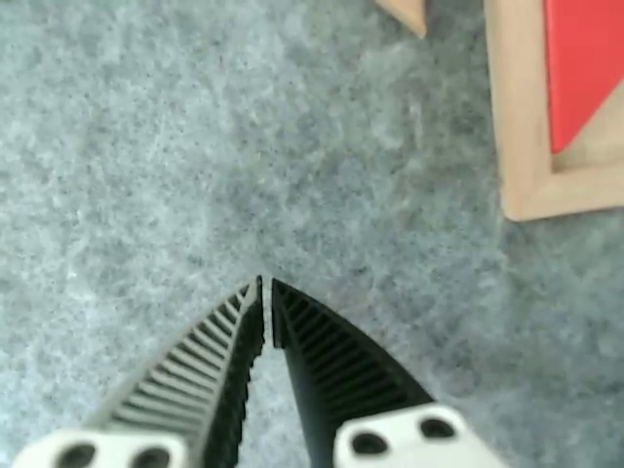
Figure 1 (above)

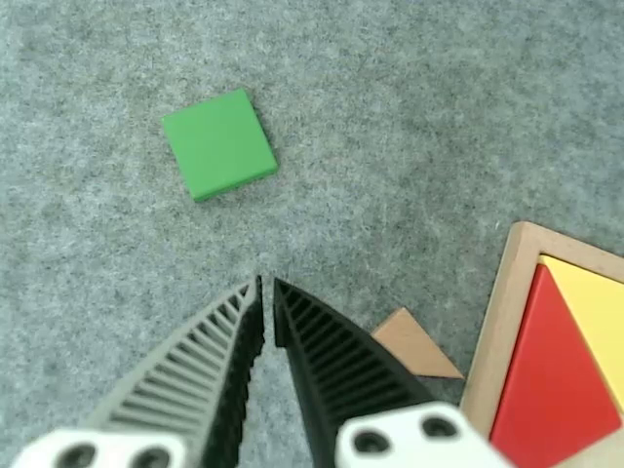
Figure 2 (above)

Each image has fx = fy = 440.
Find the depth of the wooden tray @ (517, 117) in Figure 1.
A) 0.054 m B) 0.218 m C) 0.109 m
C) 0.109 m
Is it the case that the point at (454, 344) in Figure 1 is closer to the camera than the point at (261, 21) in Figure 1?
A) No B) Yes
A) No
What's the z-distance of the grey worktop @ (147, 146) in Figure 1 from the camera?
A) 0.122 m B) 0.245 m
A) 0.122 m
